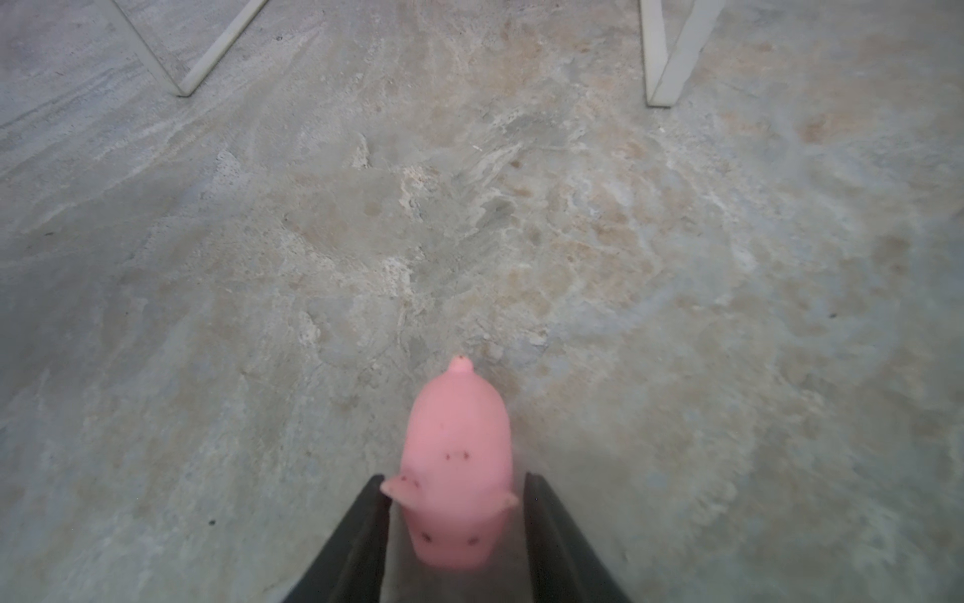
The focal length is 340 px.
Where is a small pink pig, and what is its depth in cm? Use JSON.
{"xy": [450, 486], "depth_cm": 8.3}
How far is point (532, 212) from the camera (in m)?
0.150
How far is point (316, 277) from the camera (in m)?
0.145
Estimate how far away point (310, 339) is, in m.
0.133
